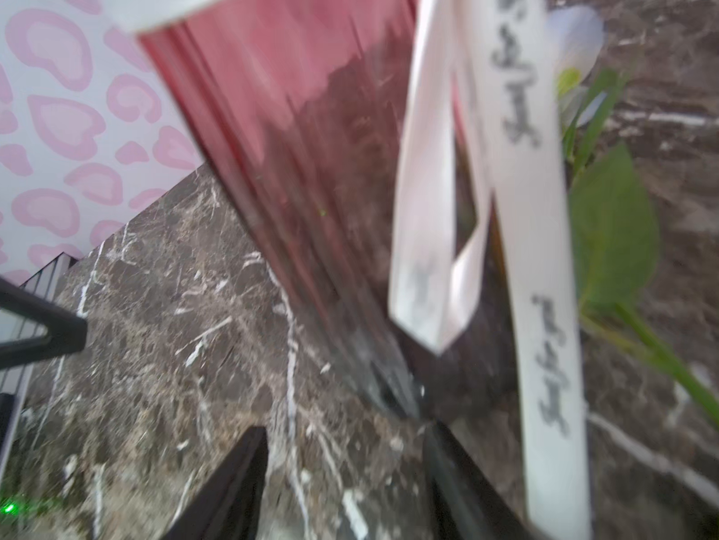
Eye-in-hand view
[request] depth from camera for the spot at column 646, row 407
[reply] 5 inches
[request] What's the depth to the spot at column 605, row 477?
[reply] 5 inches
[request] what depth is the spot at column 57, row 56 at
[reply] 13 inches
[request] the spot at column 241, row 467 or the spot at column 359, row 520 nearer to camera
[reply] the spot at column 241, row 467
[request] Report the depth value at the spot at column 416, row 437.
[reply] 6 inches
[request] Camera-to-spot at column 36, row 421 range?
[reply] 10 inches
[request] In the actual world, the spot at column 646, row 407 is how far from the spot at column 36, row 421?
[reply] 17 inches
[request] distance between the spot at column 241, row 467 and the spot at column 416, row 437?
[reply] 4 inches
